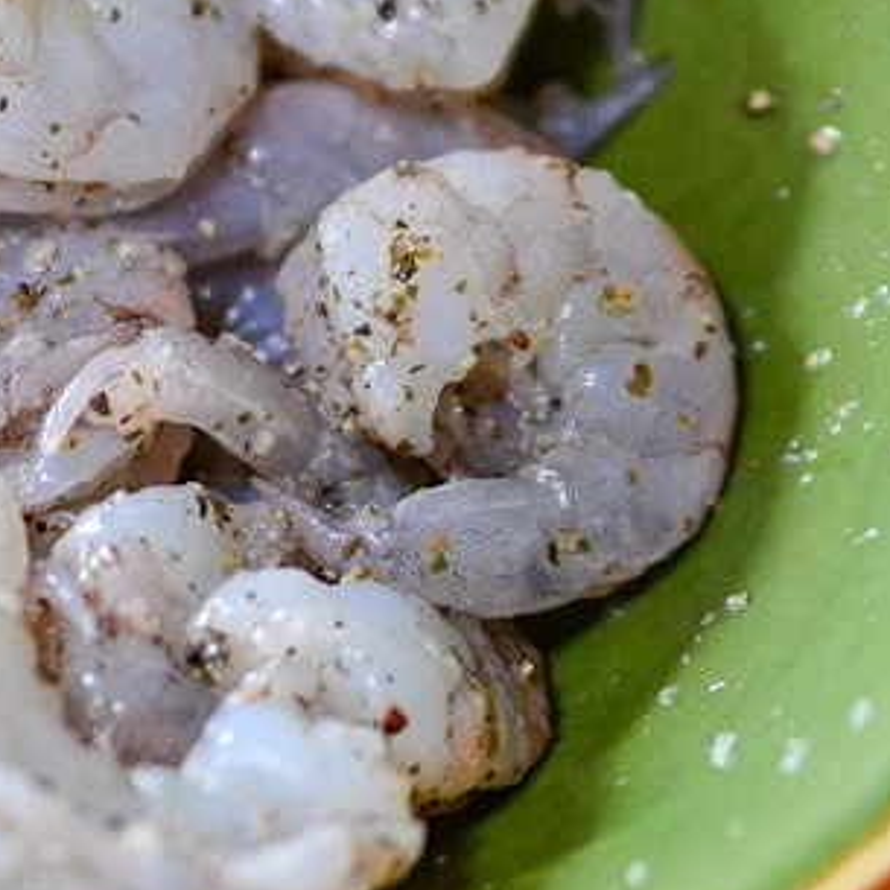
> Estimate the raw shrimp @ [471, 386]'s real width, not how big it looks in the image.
4.3 cm
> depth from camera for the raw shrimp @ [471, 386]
29.4 cm
